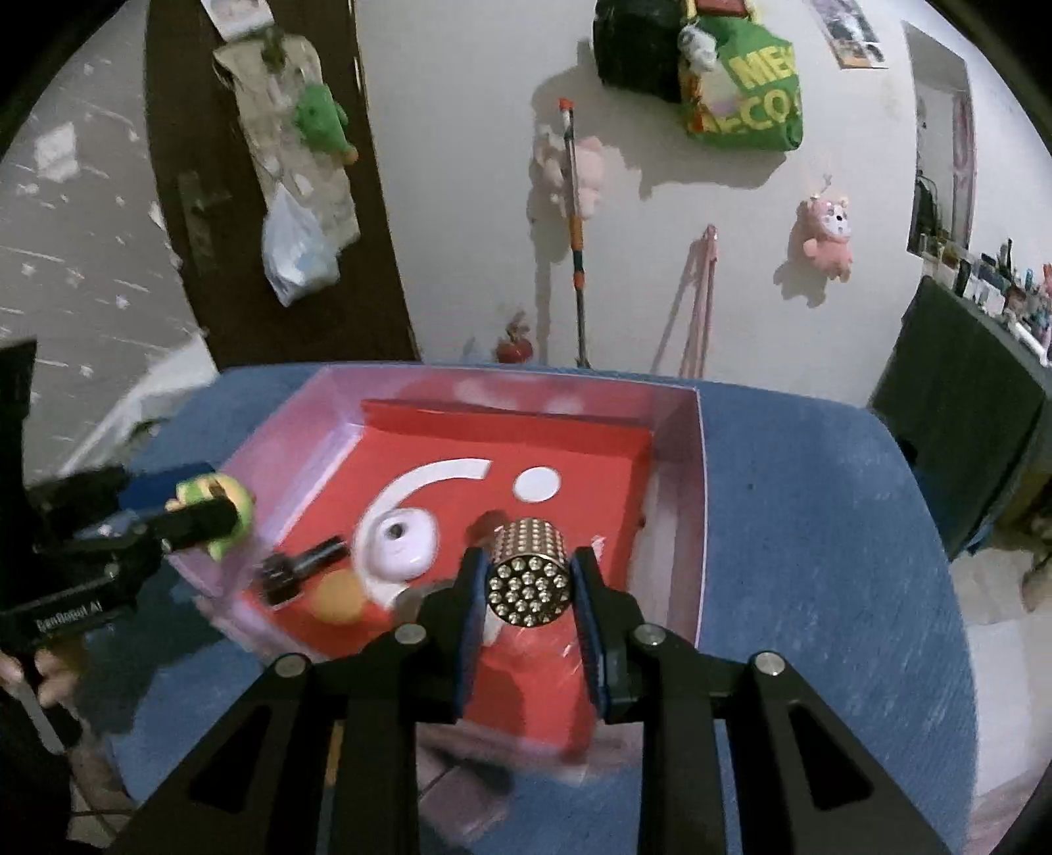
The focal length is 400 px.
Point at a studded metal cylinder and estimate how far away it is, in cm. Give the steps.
Location: (528, 574)
Edges: (490, 573), (569, 573)
Apparent size = 569 - 490 = 79 px
Actual size ≈ 2.2 cm
Depth = focal length * actual size / apparent size = 400 * 2.2 / 79 = 11.1 cm
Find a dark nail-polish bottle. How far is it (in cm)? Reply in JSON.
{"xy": [300, 569], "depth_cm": 23.2}
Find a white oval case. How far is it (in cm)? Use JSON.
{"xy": [402, 546], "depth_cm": 23.2}
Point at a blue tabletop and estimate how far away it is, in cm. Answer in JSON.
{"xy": [809, 527], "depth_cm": 23.4}
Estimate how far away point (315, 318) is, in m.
1.011
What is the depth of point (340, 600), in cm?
21.4
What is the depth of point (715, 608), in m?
0.205
